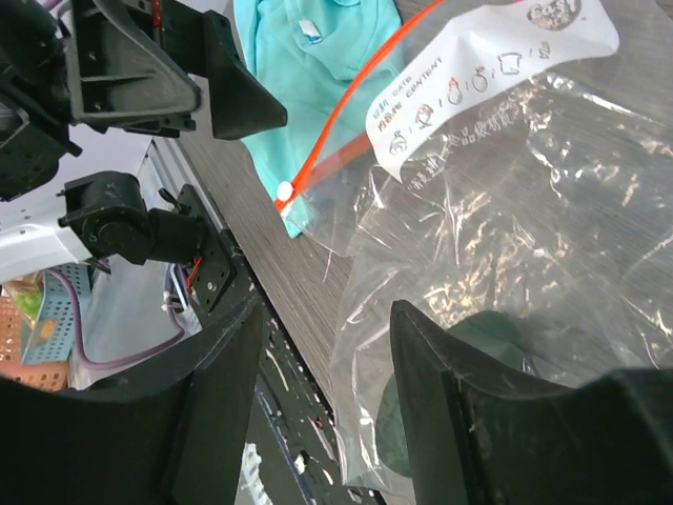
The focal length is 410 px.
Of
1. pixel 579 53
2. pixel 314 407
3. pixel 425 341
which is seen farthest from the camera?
pixel 314 407

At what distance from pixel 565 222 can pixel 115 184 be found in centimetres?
41.3

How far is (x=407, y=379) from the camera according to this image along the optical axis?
11.4cm

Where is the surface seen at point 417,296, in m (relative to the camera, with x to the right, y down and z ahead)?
(0.060, 0.027, 0.285)

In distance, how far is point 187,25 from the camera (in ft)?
1.03

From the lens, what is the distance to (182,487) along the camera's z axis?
7.4 centimetres

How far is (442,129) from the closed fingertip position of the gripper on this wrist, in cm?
10.8

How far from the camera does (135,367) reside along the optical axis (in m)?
0.09

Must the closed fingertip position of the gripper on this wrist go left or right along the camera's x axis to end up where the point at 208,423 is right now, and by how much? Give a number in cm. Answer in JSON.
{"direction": "left", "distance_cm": 2.3}

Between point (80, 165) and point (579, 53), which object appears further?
point (80, 165)

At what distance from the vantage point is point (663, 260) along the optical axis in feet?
0.63

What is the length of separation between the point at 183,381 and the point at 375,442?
242 mm

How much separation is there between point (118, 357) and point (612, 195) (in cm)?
71.5

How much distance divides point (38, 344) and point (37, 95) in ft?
2.49

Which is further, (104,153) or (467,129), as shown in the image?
(104,153)

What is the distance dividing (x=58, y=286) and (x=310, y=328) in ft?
2.23

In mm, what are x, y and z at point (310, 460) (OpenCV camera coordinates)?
(-16, 164, 333)

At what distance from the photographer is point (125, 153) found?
72.6 cm

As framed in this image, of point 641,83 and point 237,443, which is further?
point 641,83

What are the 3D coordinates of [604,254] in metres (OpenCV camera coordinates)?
(0.140, -0.002, 0.210)

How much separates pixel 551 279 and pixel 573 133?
83 mm

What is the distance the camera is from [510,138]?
24.5cm

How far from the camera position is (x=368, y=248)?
1.065 feet

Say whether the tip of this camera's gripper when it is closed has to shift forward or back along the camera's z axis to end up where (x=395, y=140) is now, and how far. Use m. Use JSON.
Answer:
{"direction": "forward", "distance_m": 0.065}

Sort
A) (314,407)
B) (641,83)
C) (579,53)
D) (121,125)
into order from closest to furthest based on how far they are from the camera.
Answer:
1. (579,53)
2. (641,83)
3. (121,125)
4. (314,407)

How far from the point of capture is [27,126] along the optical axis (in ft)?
0.91

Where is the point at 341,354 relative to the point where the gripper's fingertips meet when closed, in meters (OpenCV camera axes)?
(0.010, 0.059, 0.179)
